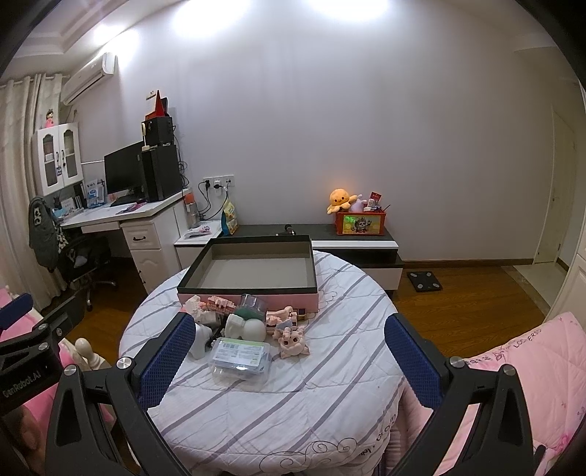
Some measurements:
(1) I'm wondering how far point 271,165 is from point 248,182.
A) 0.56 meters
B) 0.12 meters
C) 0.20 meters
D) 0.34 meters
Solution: C)
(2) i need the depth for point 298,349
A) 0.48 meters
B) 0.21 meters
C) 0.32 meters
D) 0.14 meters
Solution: C)
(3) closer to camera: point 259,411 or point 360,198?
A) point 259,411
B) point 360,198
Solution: A)
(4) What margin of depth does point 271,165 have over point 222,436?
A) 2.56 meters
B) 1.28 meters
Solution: B)
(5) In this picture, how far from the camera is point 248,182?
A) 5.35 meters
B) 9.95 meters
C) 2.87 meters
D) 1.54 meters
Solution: D)
